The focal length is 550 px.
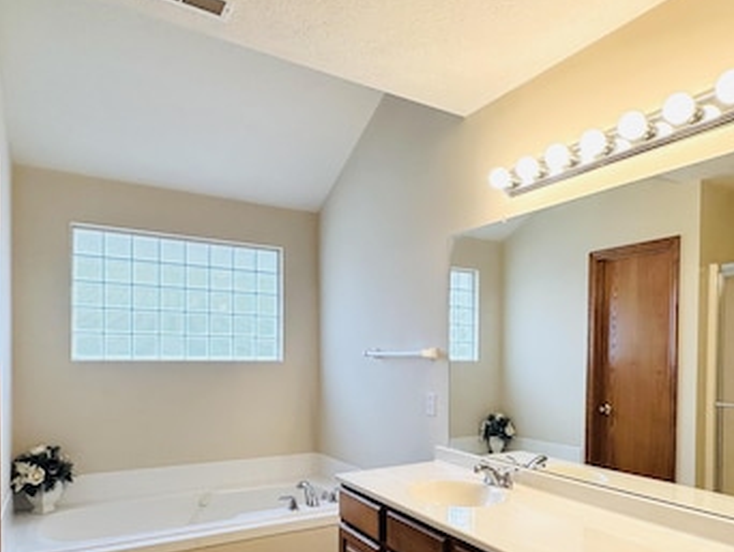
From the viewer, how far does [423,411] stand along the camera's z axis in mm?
2816

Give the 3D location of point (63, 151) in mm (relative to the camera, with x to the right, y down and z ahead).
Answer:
(-1721, -668, 3589)

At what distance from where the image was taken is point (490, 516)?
1637 millimetres

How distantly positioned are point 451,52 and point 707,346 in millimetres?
1399

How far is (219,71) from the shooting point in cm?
329

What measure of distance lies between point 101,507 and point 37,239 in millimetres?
1647

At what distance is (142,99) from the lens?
11.0 feet

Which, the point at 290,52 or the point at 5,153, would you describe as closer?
the point at 290,52

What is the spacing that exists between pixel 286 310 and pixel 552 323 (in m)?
2.52

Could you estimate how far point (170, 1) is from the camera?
6.68ft

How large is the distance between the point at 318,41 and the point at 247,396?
8.49ft

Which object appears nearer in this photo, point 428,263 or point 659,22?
point 659,22

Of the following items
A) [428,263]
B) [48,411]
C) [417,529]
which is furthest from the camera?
[48,411]

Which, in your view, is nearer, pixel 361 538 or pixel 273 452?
pixel 361 538

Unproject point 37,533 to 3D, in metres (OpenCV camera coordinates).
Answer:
(-1.72, 1.38, 2.94)

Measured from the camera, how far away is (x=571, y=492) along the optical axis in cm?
181

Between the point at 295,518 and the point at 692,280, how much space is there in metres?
2.28

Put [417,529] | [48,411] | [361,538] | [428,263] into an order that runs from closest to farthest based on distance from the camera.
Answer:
[417,529] → [361,538] → [428,263] → [48,411]

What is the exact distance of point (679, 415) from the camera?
1588 mm

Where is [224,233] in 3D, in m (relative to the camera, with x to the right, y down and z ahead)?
(-0.97, -0.26, 4.12)

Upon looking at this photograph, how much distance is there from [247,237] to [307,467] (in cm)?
175

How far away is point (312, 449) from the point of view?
414 cm

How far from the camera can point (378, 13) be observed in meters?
2.00
